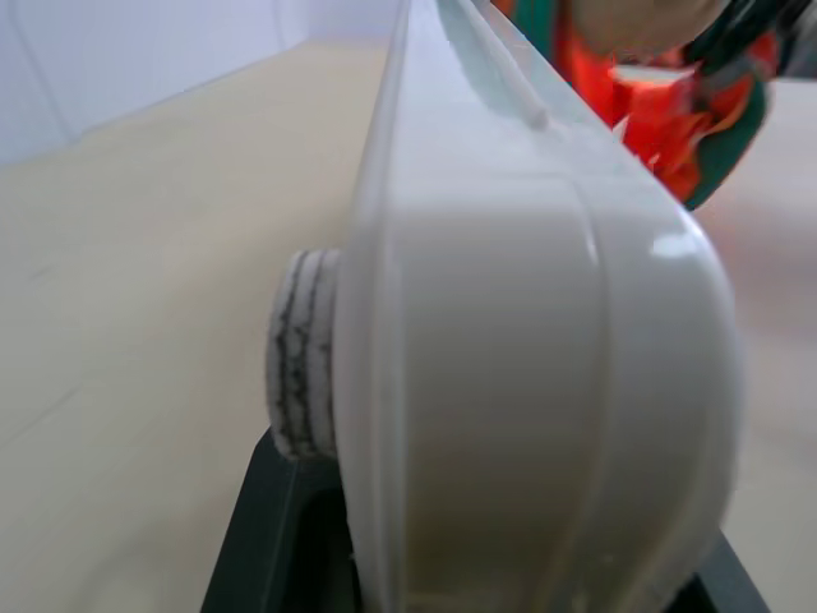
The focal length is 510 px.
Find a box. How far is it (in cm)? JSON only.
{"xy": [536, 331], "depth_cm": 5.5}
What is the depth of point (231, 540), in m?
0.062
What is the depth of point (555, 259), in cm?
5.5
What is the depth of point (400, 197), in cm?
6.2
